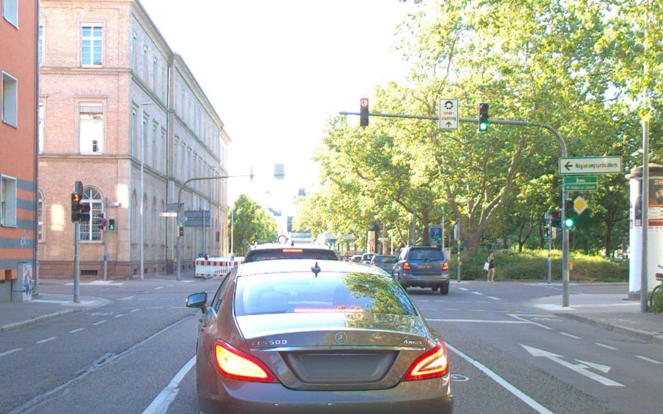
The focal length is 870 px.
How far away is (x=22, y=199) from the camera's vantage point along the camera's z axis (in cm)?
2598

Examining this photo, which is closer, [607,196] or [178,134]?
[607,196]

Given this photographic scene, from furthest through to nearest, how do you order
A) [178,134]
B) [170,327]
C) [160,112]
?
[178,134] > [160,112] > [170,327]

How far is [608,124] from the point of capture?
4611 centimetres

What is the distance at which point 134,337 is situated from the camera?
15.9m

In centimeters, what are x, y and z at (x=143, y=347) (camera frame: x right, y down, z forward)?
(-310, 220, 1422)

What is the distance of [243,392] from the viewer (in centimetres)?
556

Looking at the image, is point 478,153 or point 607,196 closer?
point 478,153

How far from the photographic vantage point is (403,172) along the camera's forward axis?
65.9m

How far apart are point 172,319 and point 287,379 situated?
15160 mm

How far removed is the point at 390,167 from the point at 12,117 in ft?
140

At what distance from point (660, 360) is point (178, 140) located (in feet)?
160

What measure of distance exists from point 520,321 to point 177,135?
134 ft

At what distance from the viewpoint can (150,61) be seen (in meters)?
50.1

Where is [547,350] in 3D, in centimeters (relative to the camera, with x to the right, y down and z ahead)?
(354, 225, 1429)

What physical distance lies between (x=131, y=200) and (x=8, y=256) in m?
19.8

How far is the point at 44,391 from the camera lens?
9842 millimetres

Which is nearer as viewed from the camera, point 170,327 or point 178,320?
point 170,327

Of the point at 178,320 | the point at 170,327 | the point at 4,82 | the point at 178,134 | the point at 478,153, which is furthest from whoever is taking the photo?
the point at 178,134

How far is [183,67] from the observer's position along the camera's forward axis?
59.3 metres

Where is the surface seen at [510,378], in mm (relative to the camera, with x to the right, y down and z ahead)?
(2258, 2056, 10946)

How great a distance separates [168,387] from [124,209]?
35.3m

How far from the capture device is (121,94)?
44303 millimetres
